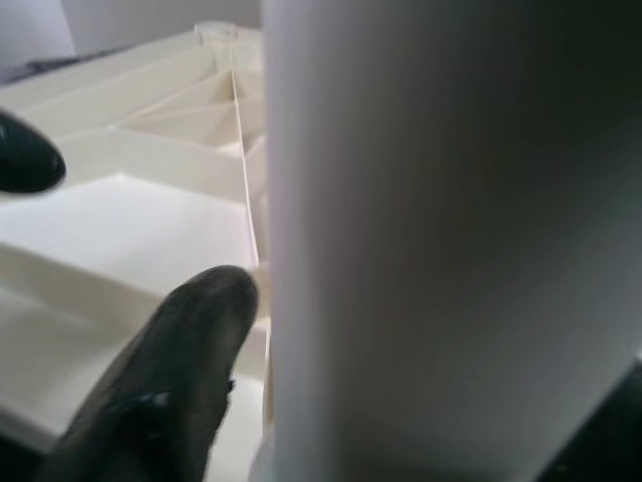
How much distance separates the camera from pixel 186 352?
0.205ft

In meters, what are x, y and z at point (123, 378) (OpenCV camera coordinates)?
(-0.029, 0.021, 0.059)

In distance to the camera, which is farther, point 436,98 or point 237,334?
point 237,334

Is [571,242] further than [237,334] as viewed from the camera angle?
No

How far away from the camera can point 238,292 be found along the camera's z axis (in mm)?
77

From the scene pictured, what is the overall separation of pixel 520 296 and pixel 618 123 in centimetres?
2.2

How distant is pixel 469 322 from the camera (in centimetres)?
5.3

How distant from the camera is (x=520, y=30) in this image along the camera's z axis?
38 millimetres

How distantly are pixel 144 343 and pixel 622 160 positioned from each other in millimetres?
69

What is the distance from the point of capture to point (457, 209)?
46mm

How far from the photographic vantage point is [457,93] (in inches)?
1.63

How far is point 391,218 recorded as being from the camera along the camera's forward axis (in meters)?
0.050

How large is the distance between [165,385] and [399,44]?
5.4 cm

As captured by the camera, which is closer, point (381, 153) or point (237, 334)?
point (381, 153)

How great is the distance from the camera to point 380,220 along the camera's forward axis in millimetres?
51

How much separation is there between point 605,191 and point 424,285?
23mm

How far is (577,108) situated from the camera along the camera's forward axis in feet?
0.136

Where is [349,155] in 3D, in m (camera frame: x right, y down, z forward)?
(0.004, -0.010, 0.052)

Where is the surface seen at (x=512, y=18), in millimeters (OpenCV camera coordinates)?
(18, -20, 38)

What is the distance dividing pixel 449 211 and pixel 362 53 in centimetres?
2.0

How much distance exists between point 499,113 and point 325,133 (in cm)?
2.2
